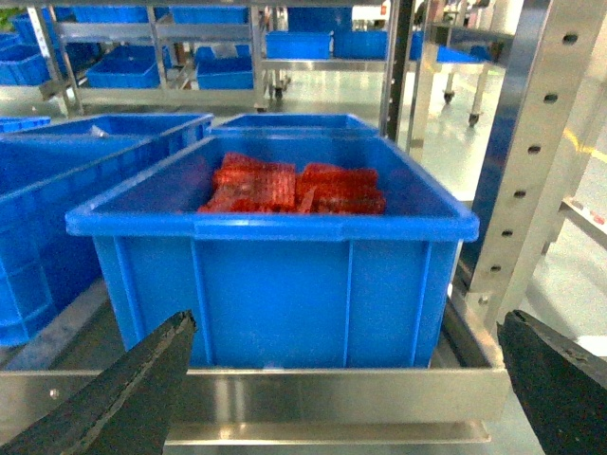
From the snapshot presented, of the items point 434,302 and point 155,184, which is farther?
point 155,184

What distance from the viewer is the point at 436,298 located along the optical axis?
347 millimetres

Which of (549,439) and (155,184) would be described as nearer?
(549,439)

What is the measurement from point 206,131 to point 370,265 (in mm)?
562

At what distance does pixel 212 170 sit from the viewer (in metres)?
0.717

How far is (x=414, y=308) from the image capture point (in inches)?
13.89

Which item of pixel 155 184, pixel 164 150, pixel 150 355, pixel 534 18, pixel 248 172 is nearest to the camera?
pixel 150 355

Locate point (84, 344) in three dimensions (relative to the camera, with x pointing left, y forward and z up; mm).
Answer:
(256, 429, -125)

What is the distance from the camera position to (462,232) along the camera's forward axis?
313 millimetres

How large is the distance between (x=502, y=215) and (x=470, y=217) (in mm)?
128

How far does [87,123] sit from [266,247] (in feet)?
3.329

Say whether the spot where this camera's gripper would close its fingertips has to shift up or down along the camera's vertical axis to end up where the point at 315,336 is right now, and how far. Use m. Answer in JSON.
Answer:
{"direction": "down", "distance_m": 0.075}

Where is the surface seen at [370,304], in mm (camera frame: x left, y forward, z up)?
(-56, 350, -64)

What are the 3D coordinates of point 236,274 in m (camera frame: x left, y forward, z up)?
(0.065, 0.337, -0.035)

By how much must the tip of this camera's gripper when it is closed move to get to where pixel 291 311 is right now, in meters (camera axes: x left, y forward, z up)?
(0.026, 0.253, -0.048)

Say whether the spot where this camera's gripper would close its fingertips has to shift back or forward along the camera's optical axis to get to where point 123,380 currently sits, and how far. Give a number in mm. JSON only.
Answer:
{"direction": "back", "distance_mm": 30}

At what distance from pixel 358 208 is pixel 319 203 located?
0.231ft

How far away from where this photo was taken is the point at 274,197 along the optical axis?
617mm

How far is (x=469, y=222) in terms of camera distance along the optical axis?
0.318 meters

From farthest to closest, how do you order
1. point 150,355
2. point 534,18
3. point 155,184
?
point 155,184
point 534,18
point 150,355

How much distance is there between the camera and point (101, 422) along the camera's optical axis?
2.44 inches

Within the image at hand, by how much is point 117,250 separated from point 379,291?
0.233m

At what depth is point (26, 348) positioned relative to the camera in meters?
0.388

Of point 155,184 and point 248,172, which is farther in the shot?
point 248,172

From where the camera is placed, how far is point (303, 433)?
391 mm

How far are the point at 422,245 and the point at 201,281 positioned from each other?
0.195 metres

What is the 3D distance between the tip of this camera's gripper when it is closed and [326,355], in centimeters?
29.3
